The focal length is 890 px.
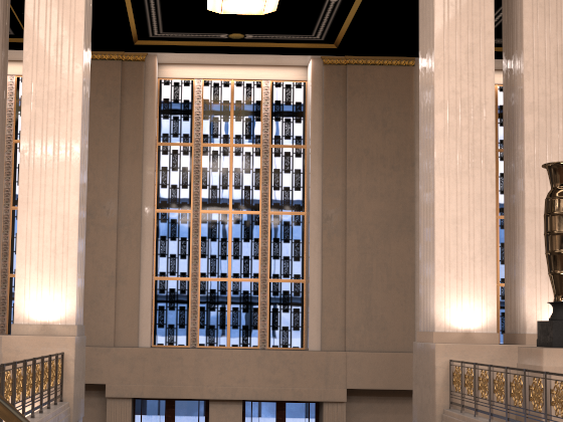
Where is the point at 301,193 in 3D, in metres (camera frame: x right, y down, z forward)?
(0.38, -0.34, 17.73)

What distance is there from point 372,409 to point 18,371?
1098cm

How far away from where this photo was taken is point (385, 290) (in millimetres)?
16962

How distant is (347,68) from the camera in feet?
57.3

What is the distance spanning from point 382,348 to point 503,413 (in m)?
7.03

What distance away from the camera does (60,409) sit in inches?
344

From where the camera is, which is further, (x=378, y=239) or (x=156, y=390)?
(x=378, y=239)

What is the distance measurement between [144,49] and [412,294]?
272 inches

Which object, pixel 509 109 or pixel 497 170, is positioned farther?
pixel 497 170

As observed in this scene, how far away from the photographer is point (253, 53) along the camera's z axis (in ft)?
56.5

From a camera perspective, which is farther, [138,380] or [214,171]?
[214,171]

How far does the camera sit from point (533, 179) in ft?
34.5

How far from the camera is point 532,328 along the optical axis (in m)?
10.3

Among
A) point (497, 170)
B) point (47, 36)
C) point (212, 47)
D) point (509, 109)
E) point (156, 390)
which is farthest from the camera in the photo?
point (497, 170)

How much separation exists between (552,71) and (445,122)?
1.38 metres

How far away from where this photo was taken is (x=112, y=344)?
1632 cm

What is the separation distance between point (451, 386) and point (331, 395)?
672 cm

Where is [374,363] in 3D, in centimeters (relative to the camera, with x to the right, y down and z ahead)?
(170, 281, 1643)

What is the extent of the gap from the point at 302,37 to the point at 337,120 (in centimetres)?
172

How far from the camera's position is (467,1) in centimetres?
1072

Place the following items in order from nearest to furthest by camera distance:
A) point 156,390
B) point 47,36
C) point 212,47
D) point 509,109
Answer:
1. point 47,36
2. point 509,109
3. point 156,390
4. point 212,47

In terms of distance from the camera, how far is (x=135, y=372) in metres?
16.0

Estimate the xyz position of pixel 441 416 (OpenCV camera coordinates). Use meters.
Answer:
(1.74, 2.24, 9.75)
